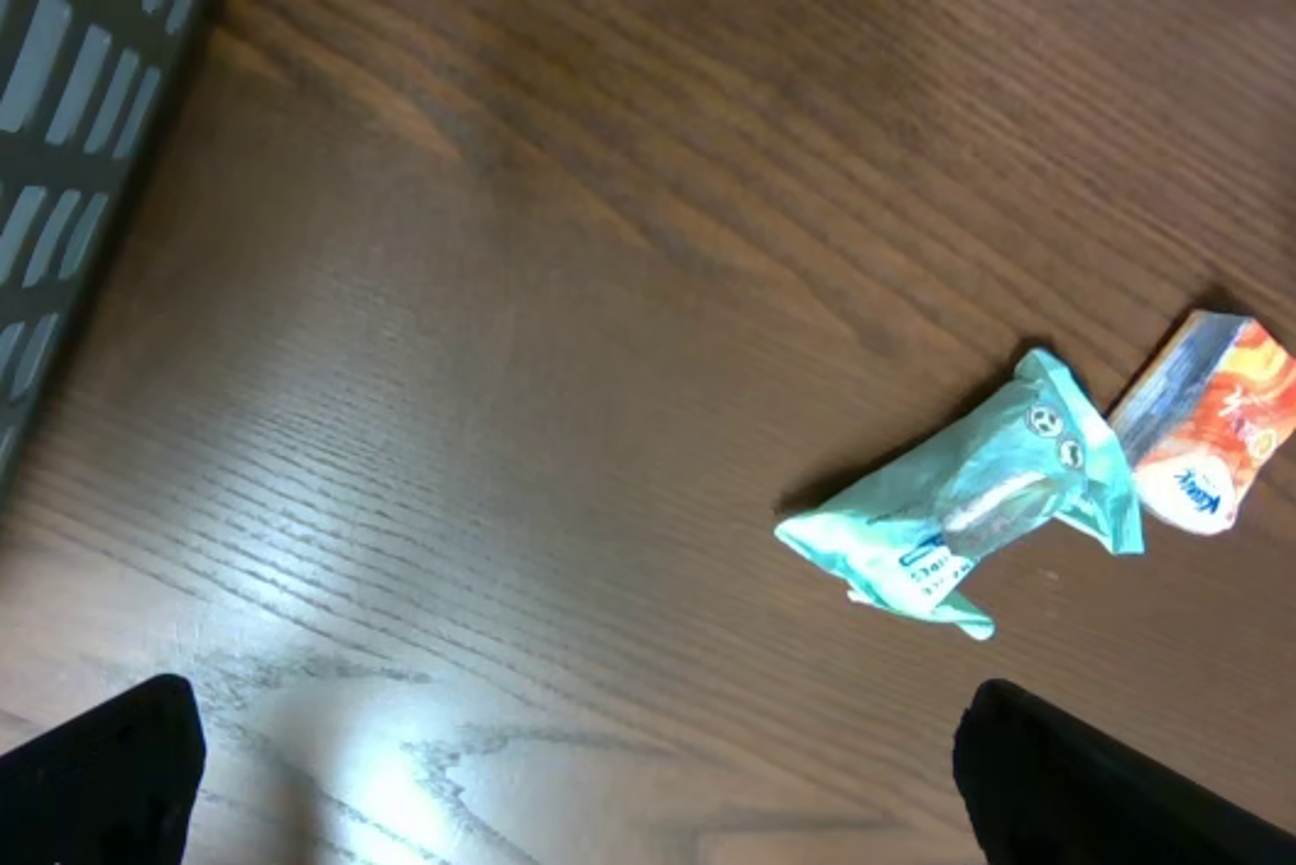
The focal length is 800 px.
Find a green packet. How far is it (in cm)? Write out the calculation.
Pixel: (1022, 466)
Endpoints: (865, 602), (1112, 434)
Span in pixels = √((1112 − 865)² + (602 − 434)²) = 299 px
True span ≈ 10.9 cm
Depth = focal length × true span / span in pixels = 800 × 10.9 / 299 = 29.2 cm
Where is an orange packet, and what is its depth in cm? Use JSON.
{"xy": [1223, 393], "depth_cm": 30.2}
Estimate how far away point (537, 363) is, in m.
0.291
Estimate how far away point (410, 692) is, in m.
0.311
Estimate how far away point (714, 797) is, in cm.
33.8
